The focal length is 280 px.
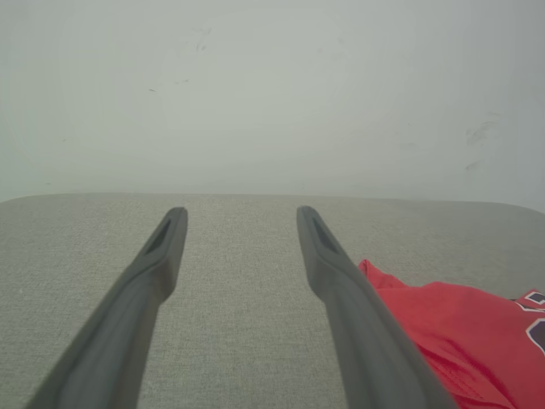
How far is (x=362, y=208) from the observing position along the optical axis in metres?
0.51

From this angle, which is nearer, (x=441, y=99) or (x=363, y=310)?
(x=363, y=310)

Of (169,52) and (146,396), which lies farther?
(169,52)

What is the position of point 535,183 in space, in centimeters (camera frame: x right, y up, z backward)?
(83.0, 6.7, -89.7)

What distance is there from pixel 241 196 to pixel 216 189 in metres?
0.23

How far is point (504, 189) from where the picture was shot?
0.89 m

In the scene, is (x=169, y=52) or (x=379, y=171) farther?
(x=379, y=171)

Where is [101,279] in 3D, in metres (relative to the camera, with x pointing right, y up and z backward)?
(-0.180, -0.079, -0.281)

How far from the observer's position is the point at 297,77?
0.62 m

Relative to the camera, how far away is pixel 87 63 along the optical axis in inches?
21.06

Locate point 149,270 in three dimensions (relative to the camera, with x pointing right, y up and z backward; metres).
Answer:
(-0.035, -0.019, -0.077)

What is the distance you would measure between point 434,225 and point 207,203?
1.229 feet

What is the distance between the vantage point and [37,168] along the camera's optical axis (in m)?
0.62

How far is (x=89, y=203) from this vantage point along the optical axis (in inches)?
17.22

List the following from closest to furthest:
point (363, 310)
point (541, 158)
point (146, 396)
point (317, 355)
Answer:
point (363, 310)
point (146, 396)
point (317, 355)
point (541, 158)

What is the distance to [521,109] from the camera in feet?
2.50

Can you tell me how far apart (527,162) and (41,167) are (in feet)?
4.41

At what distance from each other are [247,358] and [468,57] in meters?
0.82

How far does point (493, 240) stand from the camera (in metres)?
0.44

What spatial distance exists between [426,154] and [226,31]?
603mm

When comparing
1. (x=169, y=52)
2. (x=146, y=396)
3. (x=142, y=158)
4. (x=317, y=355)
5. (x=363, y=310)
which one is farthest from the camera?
(x=142, y=158)

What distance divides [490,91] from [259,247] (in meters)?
0.77

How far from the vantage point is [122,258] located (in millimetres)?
313
